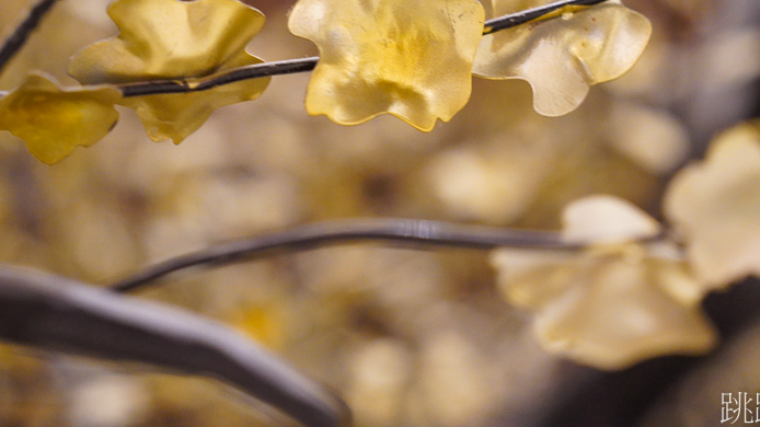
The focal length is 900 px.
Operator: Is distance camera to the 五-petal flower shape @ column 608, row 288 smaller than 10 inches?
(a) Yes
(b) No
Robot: (a) Yes
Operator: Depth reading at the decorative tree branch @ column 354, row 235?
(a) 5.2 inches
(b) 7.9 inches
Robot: (b) 7.9 inches
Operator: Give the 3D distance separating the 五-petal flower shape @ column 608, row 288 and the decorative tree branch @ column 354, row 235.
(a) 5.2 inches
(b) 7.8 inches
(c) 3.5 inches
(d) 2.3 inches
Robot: (d) 2.3 inches
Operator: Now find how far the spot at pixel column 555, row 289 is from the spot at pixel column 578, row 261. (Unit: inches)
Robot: 0.3 inches
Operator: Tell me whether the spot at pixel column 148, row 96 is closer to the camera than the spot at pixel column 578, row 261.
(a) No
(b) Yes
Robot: (b) Yes
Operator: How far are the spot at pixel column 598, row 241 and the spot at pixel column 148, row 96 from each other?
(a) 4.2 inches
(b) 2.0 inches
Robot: (a) 4.2 inches
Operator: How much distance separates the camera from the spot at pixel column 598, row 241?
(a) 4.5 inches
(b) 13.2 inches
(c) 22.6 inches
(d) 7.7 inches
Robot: (d) 7.7 inches
